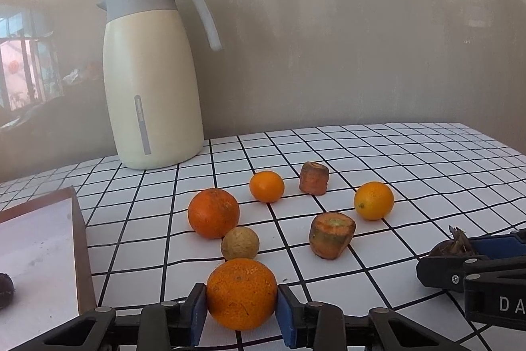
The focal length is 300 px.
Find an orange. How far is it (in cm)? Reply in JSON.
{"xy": [241, 288], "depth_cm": 13.8}
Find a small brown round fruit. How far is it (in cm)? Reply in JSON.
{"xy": [241, 241], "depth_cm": 20.4}
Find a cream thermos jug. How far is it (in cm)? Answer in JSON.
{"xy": [150, 73], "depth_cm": 33.2}
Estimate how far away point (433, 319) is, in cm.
15.0
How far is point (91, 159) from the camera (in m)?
0.51
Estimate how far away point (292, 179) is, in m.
0.33
